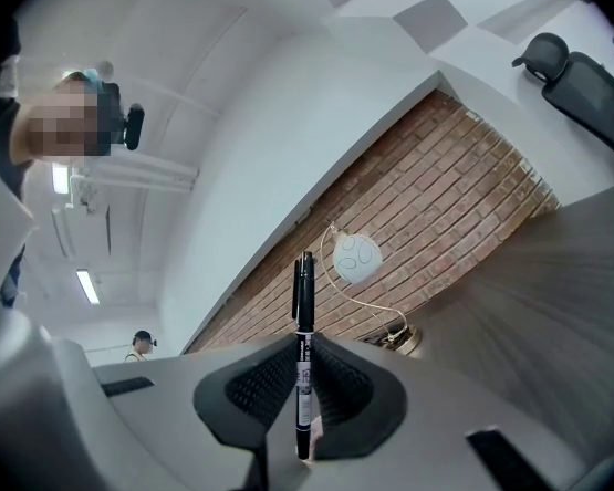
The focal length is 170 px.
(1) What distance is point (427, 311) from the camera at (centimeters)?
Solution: roughly 47.5 cm
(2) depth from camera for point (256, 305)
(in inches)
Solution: roughly 45.2 in
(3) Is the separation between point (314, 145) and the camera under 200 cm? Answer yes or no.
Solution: yes
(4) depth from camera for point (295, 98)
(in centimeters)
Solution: roughly 84.7 cm
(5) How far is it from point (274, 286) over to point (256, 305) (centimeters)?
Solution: roughly 26.2 cm
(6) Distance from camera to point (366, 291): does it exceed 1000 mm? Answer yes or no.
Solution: no
